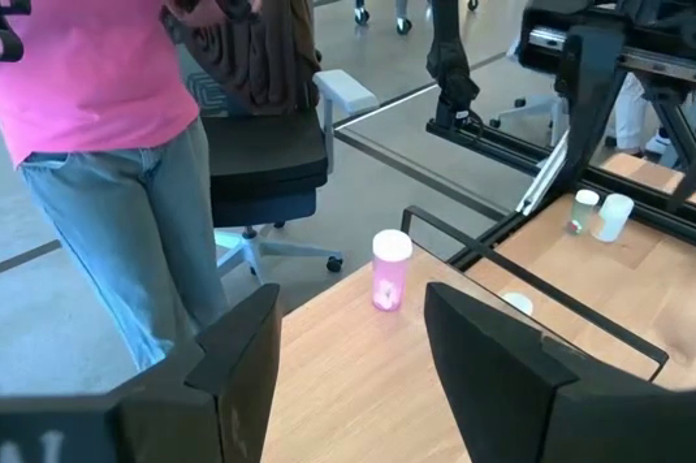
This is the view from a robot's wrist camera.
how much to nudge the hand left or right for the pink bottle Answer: 38 millimetres right
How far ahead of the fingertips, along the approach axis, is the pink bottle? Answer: 173 millimetres
